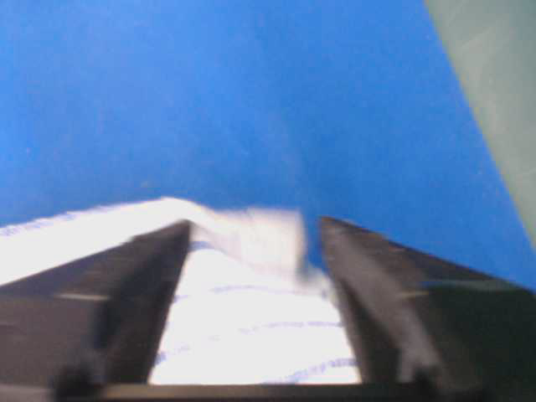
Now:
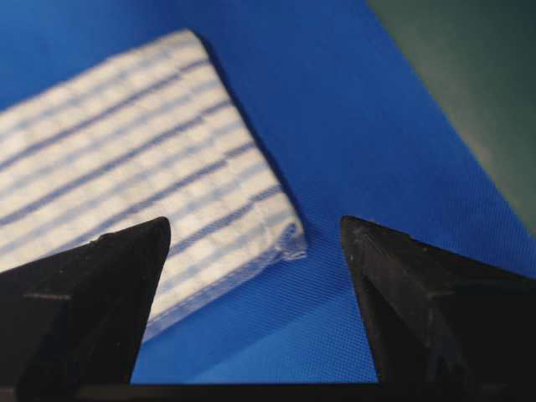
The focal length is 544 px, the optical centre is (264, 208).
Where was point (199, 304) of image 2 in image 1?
out of view
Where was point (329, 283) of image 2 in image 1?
out of view
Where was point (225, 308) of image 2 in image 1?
out of view
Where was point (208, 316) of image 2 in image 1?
out of view
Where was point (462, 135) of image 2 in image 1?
out of view
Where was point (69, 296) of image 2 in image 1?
on the gripper
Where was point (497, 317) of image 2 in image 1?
on the gripper
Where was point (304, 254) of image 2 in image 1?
out of view
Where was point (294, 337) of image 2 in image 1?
out of view
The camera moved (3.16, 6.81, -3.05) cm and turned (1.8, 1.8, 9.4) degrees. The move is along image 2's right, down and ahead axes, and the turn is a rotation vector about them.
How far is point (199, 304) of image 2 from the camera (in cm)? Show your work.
Match in image 1: out of view, so can't triangulate
Estimated depth ≈ 24.6 cm
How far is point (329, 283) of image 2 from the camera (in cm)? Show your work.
Match in image 1: out of view, so can't triangulate
Estimated depth ≈ 25.1 cm
